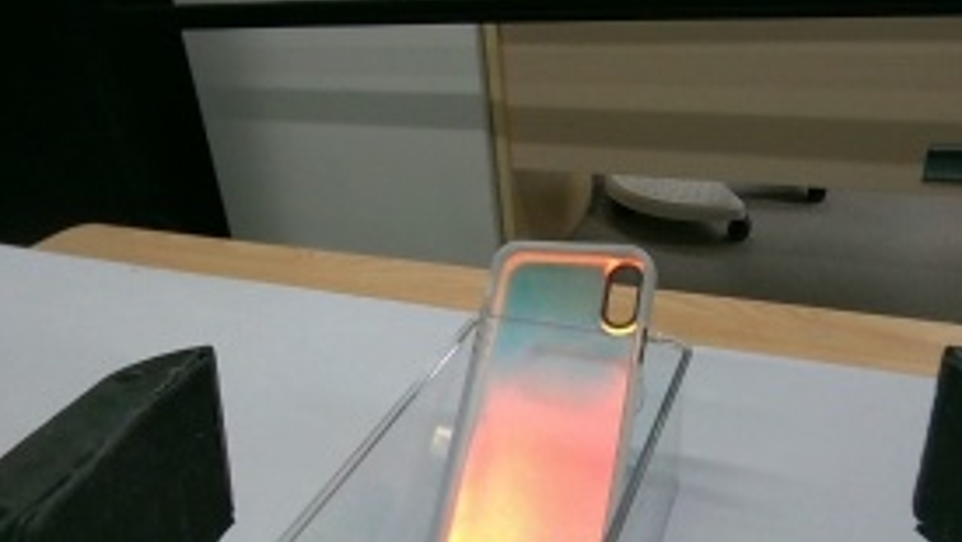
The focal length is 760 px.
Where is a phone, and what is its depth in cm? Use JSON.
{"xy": [543, 431], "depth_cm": 31.0}
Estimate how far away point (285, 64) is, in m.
1.637
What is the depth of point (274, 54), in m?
1.633
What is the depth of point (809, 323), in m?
0.487
